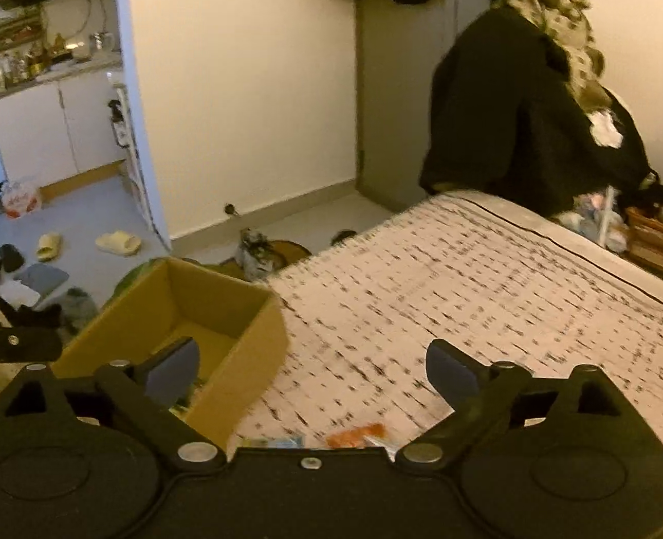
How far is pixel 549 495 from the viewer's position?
44mm

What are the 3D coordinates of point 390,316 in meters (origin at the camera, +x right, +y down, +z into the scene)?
(0.073, 0.058, 0.466)

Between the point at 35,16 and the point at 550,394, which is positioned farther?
the point at 35,16

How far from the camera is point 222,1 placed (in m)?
1.051

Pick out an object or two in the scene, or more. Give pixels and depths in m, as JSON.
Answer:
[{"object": "bedspread", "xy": [479, 281], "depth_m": 0.502}]

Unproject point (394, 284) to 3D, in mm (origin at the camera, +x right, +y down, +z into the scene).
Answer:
(85, 21, 518)

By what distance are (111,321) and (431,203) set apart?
21.77 inches

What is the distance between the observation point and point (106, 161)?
2.103m

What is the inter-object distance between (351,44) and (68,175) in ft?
6.191

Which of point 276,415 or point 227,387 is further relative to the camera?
point 276,415

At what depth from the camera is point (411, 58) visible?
50.32 inches

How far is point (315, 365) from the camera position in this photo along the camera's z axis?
1.355ft

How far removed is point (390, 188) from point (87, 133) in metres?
1.866

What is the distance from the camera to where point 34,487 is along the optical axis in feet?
0.123

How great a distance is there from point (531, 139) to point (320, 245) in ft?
3.208

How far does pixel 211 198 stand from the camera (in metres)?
1.412

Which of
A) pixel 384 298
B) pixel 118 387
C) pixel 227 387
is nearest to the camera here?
pixel 118 387

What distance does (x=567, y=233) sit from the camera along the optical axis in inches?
22.78
